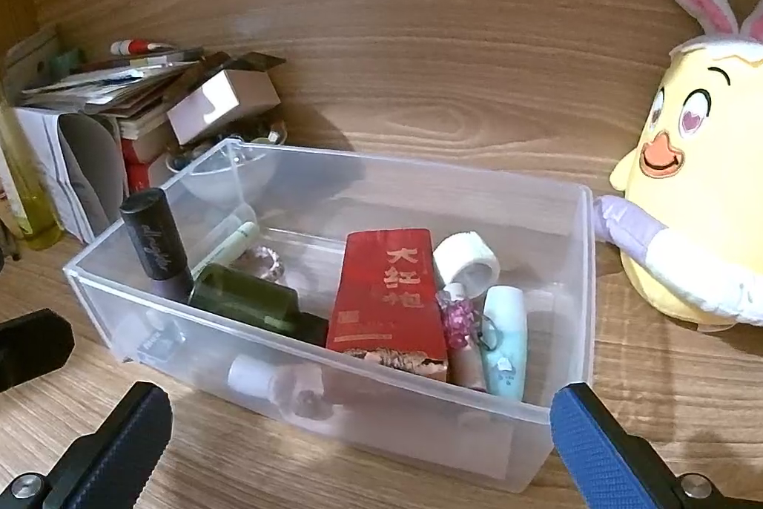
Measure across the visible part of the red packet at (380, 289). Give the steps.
True span ≈ 5.5 cm
Edges: (338, 285), (436, 296)
Span in pixels = √((436 - 338)² + (296 - 285)²) = 99 px
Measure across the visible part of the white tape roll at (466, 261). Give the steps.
True span ≈ 3.5 cm
Edges: (439, 278), (492, 251)
Span in pixels = √((492 - 439)² + (278 - 251)²) = 59 px
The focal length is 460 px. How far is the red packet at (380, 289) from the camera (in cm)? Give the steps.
Distance from the camera = focal length · true span / span in pixels = 460 · 5.5 / 99 = 25.6 cm
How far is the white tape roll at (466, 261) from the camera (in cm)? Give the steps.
Distance from the camera = focal length · true span / span in pixels = 460 · 3.5 / 59 = 27.3 cm
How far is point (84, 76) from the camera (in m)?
0.351
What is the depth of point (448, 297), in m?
0.241
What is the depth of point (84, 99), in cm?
30.9
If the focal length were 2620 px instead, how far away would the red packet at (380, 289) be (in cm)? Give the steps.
Distance from the camera = focal length · true span / span in pixels = 2620 · 5.5 / 99 = 145.6 cm
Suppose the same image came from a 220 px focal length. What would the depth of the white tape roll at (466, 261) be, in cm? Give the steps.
Distance from the camera = focal length · true span / span in pixels = 220 · 3.5 / 59 = 13.1 cm
